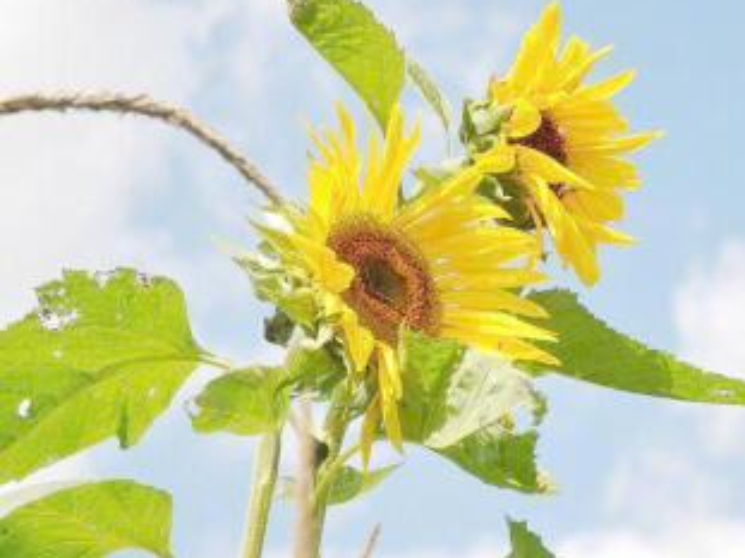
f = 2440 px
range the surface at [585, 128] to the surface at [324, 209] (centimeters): 19.0
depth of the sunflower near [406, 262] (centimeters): 112.8
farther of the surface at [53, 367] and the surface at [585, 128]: surface at [585, 128]
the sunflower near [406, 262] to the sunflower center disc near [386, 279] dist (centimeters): 1.6
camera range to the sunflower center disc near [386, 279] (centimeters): 111.6
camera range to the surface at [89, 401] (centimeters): 109.4
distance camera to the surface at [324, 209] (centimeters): 110.0
